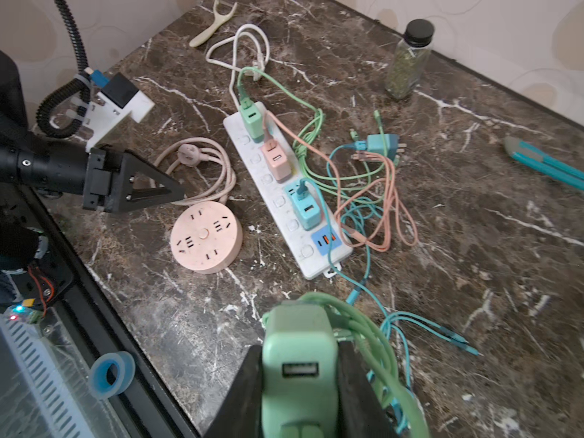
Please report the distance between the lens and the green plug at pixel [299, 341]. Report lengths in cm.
8.3 centimeters
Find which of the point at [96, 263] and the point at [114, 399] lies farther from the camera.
the point at [96, 263]
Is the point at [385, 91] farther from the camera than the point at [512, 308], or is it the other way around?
the point at [385, 91]
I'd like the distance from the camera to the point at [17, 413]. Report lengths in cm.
33.7 centimeters
